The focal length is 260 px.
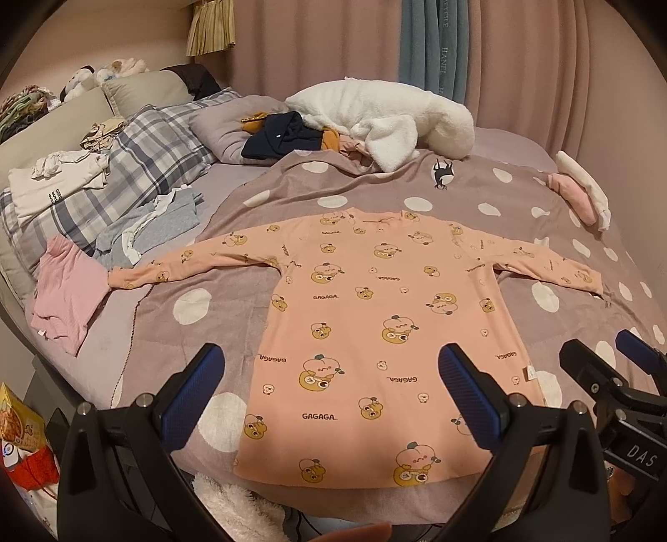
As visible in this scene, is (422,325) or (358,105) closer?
(422,325)

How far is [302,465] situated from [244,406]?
0.087 metres

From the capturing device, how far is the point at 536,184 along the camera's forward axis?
578 millimetres

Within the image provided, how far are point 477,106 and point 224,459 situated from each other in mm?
1632

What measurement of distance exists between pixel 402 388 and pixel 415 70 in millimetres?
1442

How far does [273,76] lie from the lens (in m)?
1.126

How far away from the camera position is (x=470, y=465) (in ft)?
0.560

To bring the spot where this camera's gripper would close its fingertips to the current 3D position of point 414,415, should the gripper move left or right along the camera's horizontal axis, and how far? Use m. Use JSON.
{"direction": "right", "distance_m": 0.082}

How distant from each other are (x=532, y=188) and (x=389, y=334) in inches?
26.74

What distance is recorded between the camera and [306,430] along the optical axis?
8.46 inches

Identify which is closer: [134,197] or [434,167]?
[134,197]

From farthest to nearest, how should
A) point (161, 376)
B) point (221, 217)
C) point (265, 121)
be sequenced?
1. point (265, 121)
2. point (221, 217)
3. point (161, 376)

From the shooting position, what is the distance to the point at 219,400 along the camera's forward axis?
0.234 metres

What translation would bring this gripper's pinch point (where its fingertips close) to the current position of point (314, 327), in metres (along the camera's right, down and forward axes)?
(-0.023, 0.032, 0.175)

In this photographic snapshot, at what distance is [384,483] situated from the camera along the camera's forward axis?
17.0 cm

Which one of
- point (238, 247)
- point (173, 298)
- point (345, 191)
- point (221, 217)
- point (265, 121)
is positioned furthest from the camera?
point (265, 121)

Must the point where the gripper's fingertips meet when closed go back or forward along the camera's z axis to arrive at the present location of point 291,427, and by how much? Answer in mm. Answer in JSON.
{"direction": "forward", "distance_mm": 87}

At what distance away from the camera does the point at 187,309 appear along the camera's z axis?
1.067 ft

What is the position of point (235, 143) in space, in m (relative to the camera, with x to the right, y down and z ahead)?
(-0.336, -0.438, 0.744)

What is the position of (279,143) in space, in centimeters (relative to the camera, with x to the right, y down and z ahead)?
(-16.3, -38.2, 68.1)

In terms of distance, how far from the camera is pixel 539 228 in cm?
48.1

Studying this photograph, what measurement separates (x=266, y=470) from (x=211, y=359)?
17.4 centimetres

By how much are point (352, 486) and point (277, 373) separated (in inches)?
5.68

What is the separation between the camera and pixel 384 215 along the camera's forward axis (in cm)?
50.6

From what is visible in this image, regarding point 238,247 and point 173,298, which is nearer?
point 173,298

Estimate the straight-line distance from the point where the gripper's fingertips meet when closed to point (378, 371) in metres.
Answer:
0.155

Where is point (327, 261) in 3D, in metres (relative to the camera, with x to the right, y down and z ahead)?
(-0.010, -0.016, 0.397)
